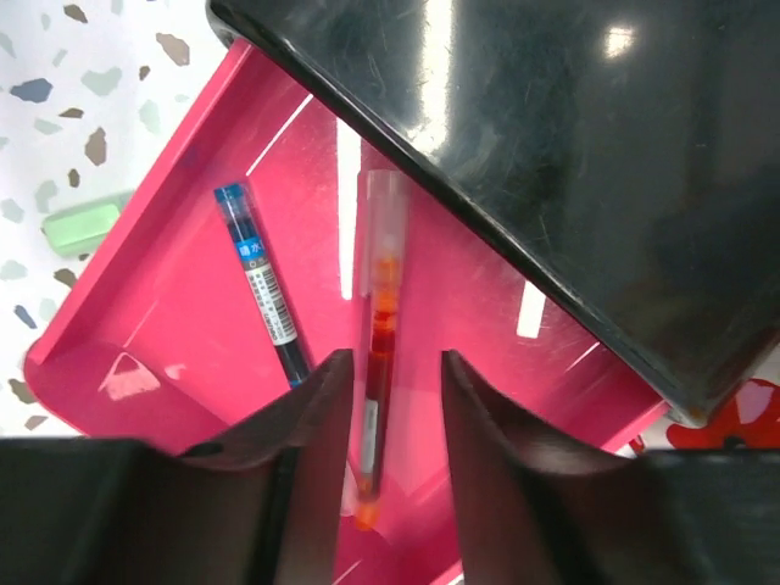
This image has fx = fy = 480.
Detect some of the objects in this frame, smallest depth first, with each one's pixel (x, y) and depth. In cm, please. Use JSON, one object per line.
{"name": "pink plastic box", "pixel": [162, 340], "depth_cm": 18.8}
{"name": "green eraser", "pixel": [81, 229], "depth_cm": 26.3}

